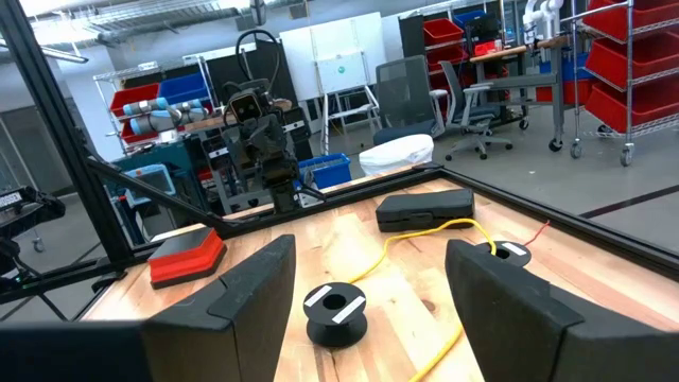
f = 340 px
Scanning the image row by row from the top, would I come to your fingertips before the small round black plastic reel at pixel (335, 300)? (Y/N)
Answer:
Y.
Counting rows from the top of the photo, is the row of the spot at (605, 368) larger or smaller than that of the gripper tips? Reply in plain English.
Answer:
The row number is larger for the spot at (605, 368).
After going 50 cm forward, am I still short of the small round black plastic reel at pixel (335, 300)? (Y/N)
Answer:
N.
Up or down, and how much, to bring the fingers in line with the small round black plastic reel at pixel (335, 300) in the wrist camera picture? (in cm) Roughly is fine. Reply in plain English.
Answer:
Roughly 19 cm down.
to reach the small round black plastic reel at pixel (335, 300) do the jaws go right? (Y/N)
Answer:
N.
